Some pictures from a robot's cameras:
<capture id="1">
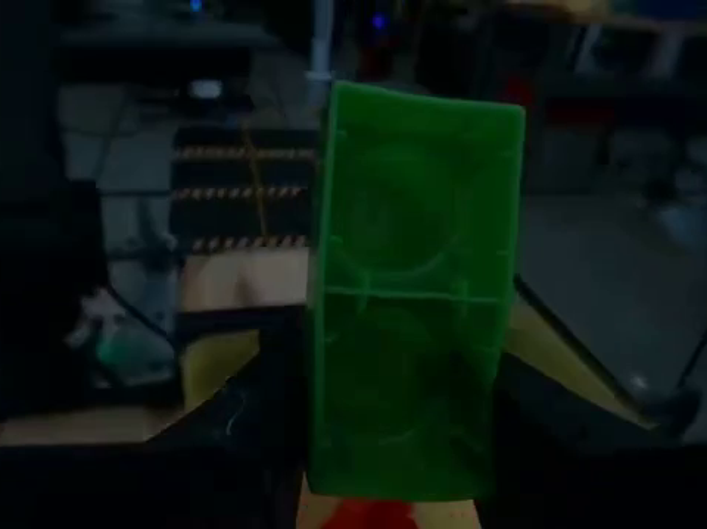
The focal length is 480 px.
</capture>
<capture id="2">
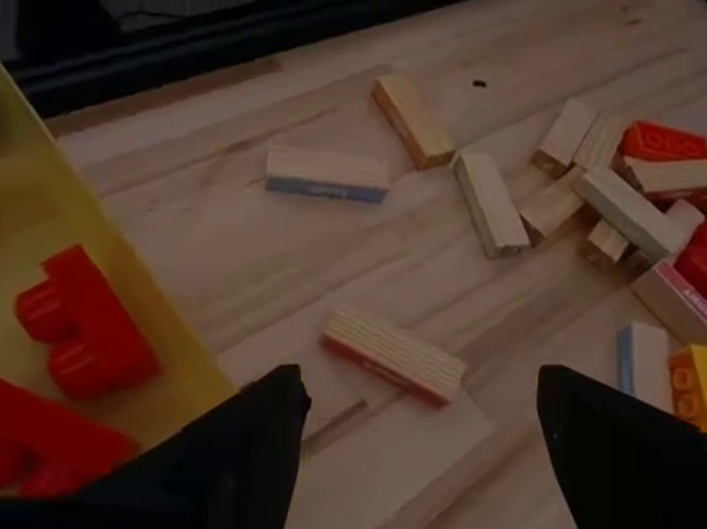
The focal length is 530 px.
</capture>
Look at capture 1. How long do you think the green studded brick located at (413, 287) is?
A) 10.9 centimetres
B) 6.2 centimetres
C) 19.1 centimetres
B
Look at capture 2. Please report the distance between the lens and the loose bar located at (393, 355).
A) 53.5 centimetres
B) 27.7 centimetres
B
